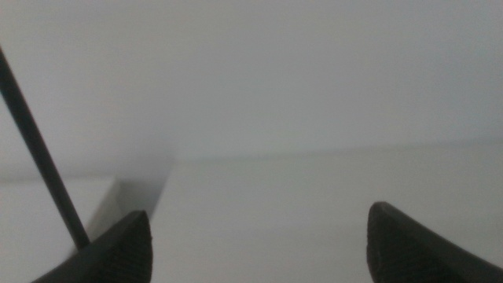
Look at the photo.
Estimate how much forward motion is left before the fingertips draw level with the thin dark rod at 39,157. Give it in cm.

about 29.0 centimetres

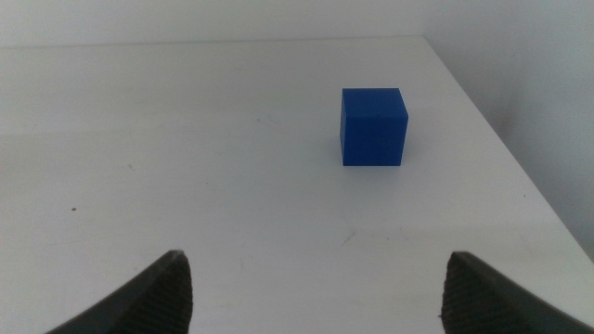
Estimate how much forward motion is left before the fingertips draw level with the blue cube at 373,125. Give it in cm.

about 23.6 centimetres

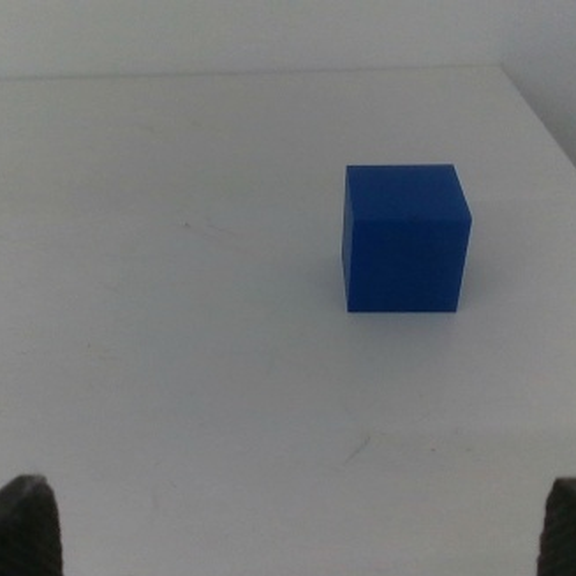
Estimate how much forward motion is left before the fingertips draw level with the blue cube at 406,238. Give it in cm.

about 23.6 centimetres

